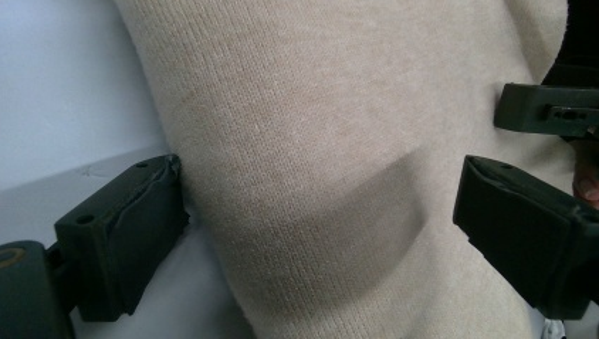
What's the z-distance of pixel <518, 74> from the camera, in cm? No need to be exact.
18 cm
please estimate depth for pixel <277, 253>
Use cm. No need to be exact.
7 cm
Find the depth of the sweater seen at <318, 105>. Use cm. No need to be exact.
8 cm
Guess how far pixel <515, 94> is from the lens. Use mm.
154 mm
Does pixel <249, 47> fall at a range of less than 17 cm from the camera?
Yes
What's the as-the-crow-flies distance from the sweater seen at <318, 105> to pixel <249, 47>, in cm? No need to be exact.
2 cm
